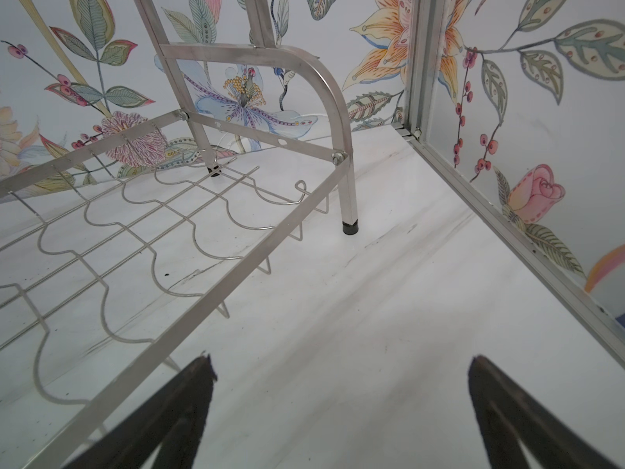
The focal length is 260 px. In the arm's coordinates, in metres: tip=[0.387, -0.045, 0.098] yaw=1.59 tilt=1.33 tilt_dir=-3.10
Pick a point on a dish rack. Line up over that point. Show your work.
Dish rack: pixel (265, 54)
Going straight down, the gripper lands at: (347, 439)
Error right in the picture ~ -0.048 m
Error up in the picture ~ 0.196 m
Picture right, in the arm's axes = (cos(yaw), sin(yaw)) = (cos(1.59), sin(1.59)) = (-0.019, 1.000)
Picture up, in the arm's axes = (-sin(yaw), cos(yaw)) = (-1.000, -0.019)
Move = error right * picture right + error up * picture up = -0.048 * (-0.019, 1.000) + 0.196 * (-1.000, -0.019) = (-0.195, -0.052) m
New position = tip + move = (0.387, -0.045) + (-0.195, -0.052) = (0.192, -0.097) m
Length of the move = sqrt((-0.195)**2 + (-0.052)**2) = 0.202 m
Lined up before the move (within 0.02 m)? 0.202 >= 0.02, so no
